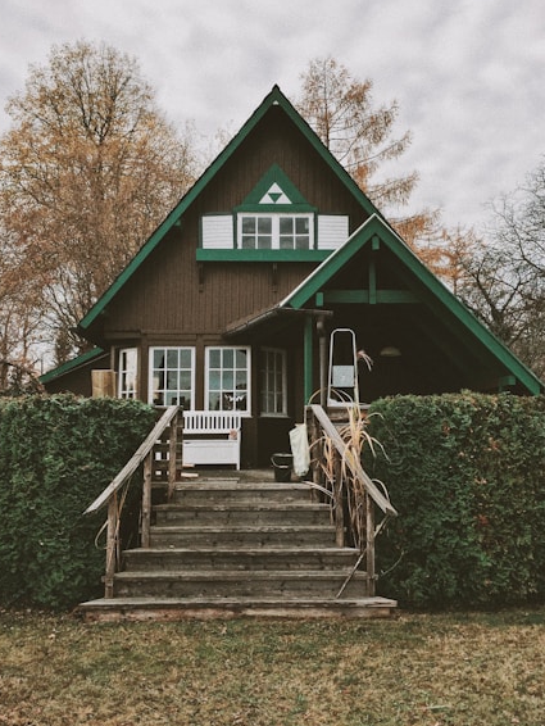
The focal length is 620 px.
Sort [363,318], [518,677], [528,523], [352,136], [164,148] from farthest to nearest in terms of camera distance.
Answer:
[164,148] > [352,136] > [363,318] > [528,523] > [518,677]

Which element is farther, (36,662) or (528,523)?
(528,523)

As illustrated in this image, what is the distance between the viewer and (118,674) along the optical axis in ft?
14.7

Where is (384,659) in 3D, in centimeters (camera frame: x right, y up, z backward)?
(85, -226, -471)

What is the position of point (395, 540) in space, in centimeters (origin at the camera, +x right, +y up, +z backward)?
(121, -175, -609)

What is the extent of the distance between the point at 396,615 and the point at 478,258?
2091cm

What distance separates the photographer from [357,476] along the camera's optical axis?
6.17m

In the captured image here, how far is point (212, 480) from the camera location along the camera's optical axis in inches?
351

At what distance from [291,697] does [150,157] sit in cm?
2156

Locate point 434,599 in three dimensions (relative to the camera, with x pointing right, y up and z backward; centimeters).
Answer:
(158, -231, -602)

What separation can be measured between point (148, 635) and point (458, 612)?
2.91 meters

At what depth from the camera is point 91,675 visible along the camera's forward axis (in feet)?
14.6

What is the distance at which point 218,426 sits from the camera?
456 inches

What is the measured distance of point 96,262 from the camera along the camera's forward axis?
70.3ft

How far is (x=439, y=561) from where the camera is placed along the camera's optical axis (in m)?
5.93

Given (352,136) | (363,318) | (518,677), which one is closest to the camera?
(518,677)

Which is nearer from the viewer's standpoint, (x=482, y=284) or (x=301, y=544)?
(x=301, y=544)

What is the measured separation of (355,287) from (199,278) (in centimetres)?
322

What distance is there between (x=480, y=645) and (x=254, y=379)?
7.54 m

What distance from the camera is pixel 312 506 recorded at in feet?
23.4

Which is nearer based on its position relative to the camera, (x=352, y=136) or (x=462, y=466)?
(x=462, y=466)

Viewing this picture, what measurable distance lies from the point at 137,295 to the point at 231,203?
107 inches

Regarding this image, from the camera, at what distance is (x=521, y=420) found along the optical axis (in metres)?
6.30
